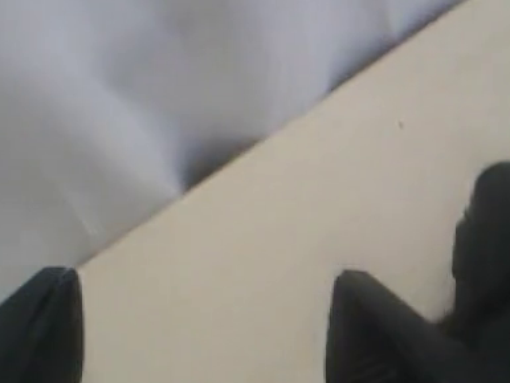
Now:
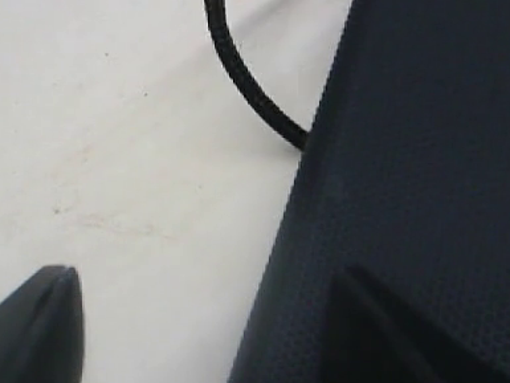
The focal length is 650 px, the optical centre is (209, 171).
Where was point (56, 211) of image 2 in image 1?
out of view
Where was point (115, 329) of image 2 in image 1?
out of view
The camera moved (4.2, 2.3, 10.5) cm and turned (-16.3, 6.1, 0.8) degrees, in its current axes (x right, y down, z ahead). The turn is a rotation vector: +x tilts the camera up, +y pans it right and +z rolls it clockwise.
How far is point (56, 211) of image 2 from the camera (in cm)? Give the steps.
In image 1: out of view, so can't triangulate
Estimated depth ≈ 21.7 cm
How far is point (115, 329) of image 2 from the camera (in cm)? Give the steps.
In image 1: out of view, so can't triangulate
Estimated depth ≈ 19.4 cm
